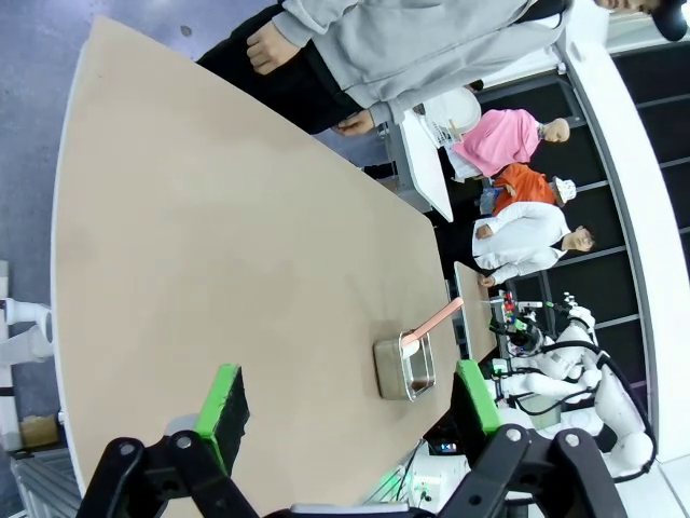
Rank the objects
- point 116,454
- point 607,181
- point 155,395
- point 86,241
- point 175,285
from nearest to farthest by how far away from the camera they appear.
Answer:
point 116,454 < point 86,241 < point 155,395 < point 175,285 < point 607,181

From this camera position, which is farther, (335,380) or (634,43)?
(634,43)

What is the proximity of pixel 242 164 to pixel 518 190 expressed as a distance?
3042 millimetres

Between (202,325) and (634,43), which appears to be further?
(634,43)

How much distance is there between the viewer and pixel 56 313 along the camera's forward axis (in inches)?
9.01

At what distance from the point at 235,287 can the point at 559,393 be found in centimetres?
202.3

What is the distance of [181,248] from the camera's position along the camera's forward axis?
13.98 inches

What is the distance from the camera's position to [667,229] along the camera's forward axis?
315.6 centimetres

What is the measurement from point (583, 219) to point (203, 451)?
475.0cm

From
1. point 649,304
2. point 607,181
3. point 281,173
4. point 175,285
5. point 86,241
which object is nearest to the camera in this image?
point 86,241

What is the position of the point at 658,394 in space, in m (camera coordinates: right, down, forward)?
(3.335, 1.372, 3.025)

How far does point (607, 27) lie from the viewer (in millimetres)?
3151

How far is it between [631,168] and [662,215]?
2.041 ft

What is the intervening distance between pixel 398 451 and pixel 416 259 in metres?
0.529

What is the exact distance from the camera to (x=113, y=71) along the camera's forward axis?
12.03 inches

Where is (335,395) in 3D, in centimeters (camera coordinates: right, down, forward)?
(-1.1, 18.5, 53.5)

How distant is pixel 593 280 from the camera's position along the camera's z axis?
382.5 cm

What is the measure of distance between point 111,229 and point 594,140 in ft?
16.127

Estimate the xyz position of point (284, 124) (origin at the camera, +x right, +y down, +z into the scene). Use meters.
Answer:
(-0.093, -0.219, 0.580)

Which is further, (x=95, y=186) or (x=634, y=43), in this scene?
(x=634, y=43)

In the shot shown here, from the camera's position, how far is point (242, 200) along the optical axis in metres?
0.453

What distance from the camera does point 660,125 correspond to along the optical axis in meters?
3.221

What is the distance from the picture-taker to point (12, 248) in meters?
0.747
